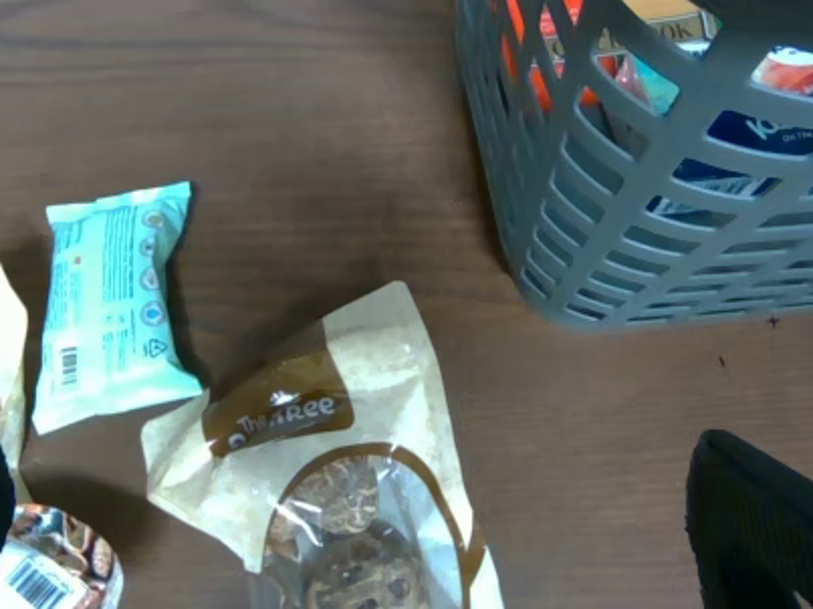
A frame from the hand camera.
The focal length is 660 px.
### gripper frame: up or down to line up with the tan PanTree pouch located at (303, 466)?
Down

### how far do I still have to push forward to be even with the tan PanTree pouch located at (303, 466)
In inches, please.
About 5.6 inches

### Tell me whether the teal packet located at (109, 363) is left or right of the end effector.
Left

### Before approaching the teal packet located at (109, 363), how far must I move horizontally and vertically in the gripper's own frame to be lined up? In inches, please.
4.1 inches left, 4.8 inches down

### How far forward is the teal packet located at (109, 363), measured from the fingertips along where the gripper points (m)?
About 0.194 meters

